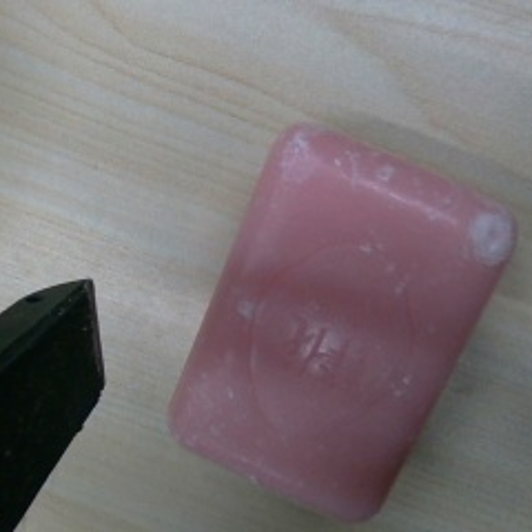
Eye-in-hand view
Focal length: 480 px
- What does the pink soap bar located at (373, 249) measure lengthwise?
1. 12 millimeters
2. 41 millimeters
3. 22 millimeters
4. 74 millimeters
- 4
- Find the true width of the pink soap bar located at (373, 249).
1. 51 millimeters
2. 35 millimeters
- 1
- Compute the depth of the pink soap bar located at (373, 249) in camera coordinates.
1. 374 millimeters
2. 94 millimeters
3. 188 millimeters
- 2
